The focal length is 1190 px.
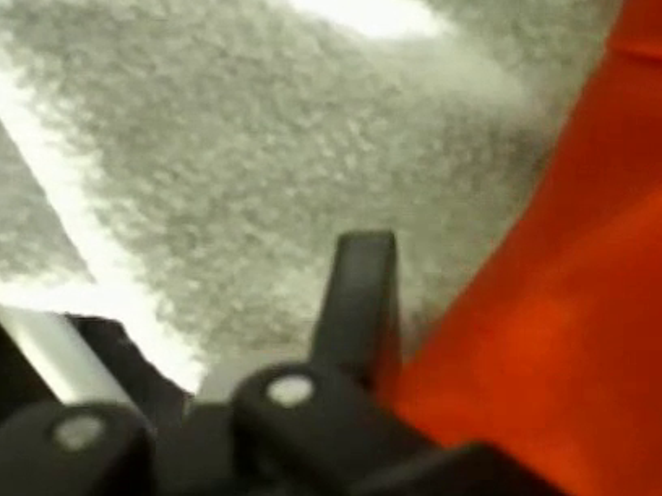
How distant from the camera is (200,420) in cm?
12.5

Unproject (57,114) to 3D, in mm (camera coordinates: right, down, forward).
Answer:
(-42, -21, 192)

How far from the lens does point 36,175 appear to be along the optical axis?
0.20m

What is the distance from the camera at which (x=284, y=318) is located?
20.5 cm

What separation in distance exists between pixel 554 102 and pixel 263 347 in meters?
0.06

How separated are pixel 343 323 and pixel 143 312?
7.4 centimetres

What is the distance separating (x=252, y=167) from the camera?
19.8 cm

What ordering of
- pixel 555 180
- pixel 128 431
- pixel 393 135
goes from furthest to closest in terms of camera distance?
pixel 393 135
pixel 555 180
pixel 128 431

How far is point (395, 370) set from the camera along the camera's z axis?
14.4 cm

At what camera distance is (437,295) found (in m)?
0.20

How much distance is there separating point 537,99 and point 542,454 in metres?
0.06

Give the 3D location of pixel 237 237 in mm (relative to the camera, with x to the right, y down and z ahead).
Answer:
(-15, -2, 200)

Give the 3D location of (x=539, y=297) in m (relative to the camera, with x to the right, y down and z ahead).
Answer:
(0.027, 0.007, 0.155)

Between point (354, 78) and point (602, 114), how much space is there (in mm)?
47

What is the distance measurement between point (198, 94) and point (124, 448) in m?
0.09

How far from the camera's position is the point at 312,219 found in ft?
0.66

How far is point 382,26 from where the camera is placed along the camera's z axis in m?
0.18

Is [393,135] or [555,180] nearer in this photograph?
[555,180]

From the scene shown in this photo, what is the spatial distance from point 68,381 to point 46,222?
3.4 centimetres

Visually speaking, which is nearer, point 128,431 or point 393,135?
point 128,431

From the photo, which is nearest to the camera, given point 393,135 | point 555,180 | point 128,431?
point 128,431

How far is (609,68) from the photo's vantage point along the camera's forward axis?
161 millimetres
